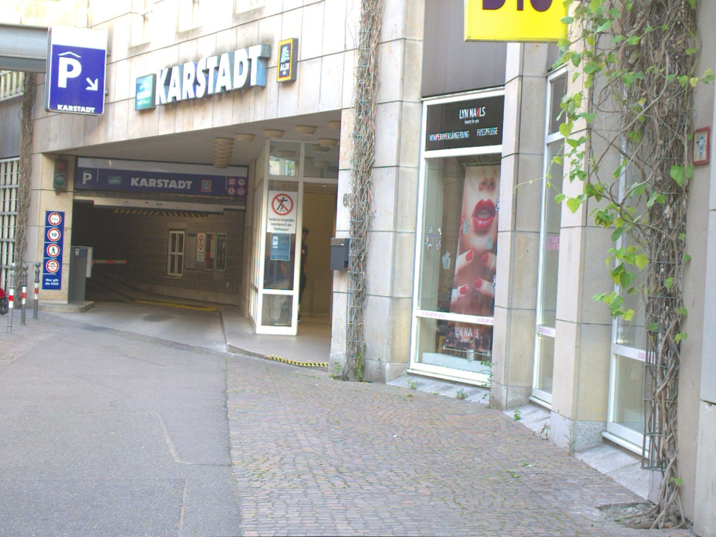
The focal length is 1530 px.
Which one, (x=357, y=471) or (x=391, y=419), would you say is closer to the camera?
(x=357, y=471)

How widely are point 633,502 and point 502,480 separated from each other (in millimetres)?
1216

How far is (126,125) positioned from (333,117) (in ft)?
26.6

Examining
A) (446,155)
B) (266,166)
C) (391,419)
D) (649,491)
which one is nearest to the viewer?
(649,491)

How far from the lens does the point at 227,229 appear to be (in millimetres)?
36253

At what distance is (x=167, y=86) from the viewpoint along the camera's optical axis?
90.8 ft

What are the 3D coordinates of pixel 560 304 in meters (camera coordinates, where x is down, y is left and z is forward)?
(0.34, -1.95, 14.81)

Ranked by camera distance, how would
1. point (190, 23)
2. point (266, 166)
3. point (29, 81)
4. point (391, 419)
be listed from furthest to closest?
1. point (29, 81)
2. point (266, 166)
3. point (190, 23)
4. point (391, 419)

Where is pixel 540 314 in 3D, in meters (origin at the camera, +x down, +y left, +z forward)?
(0.44, -1.76, 14.85)

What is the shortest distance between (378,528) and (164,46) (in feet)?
59.0

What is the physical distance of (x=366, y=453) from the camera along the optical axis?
11.6 metres

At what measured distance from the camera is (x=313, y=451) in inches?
459

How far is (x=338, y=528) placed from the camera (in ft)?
27.5

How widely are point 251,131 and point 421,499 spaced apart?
1400 cm

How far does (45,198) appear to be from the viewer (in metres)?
31.9

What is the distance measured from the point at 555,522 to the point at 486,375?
24.5 feet

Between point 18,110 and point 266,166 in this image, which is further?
point 18,110

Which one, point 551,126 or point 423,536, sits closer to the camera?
point 423,536

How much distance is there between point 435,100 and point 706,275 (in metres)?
9.13

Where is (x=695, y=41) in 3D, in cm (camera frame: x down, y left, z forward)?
(-131, -195, 892)

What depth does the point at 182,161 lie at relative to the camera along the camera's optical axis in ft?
104

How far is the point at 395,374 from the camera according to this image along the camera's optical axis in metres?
17.7

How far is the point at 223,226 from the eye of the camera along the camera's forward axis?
1434 inches
